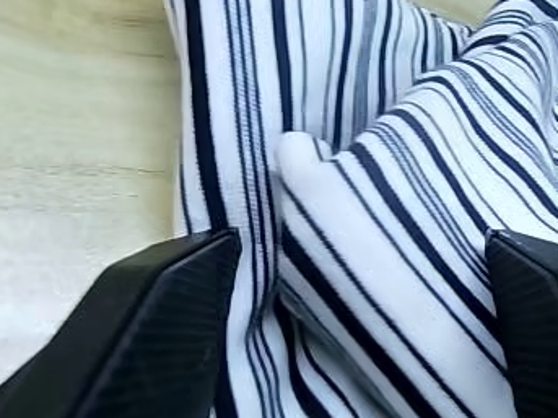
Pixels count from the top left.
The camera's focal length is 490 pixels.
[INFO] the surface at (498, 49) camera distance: 0.134 m
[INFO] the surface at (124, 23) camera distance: 0.129 m
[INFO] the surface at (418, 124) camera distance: 0.107 m
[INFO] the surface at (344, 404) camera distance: 0.094 m
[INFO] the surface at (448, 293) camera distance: 0.090 m
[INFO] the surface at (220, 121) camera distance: 0.101 m
